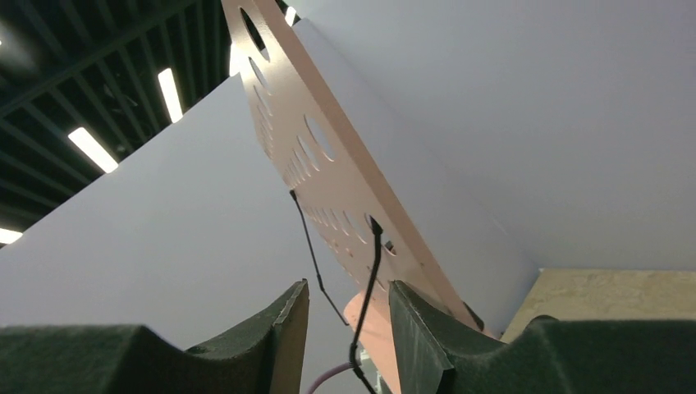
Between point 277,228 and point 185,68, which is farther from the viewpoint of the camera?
point 185,68

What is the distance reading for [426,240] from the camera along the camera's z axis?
898 mm

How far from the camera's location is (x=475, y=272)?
92.6 cm

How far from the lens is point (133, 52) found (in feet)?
7.335

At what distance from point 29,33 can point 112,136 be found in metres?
1.082

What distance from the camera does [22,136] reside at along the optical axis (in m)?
2.043

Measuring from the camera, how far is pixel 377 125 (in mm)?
907

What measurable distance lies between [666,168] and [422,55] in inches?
18.25

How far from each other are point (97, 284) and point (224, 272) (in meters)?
0.229

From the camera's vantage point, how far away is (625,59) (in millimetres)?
485

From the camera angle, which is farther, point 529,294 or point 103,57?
point 103,57

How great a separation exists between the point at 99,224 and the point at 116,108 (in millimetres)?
2292

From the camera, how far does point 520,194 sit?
82.7cm

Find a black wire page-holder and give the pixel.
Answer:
(370, 263)

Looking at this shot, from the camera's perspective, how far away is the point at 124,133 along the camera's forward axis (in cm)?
276.8

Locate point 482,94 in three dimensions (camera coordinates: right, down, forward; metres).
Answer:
(0.251, -0.209, 0.697)

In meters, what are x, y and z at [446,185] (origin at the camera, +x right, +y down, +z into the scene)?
(0.244, -0.043, 0.942)
